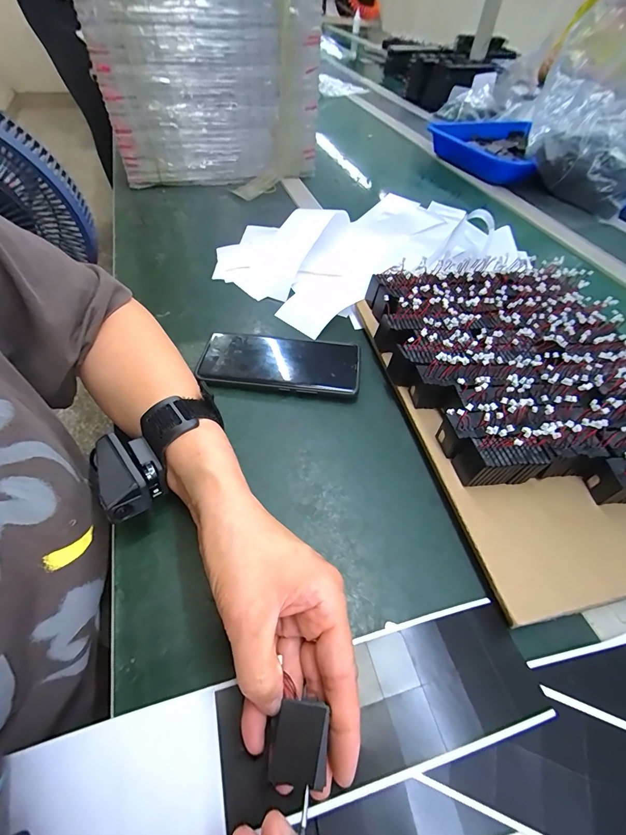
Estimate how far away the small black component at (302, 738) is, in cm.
17.8
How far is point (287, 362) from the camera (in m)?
0.373
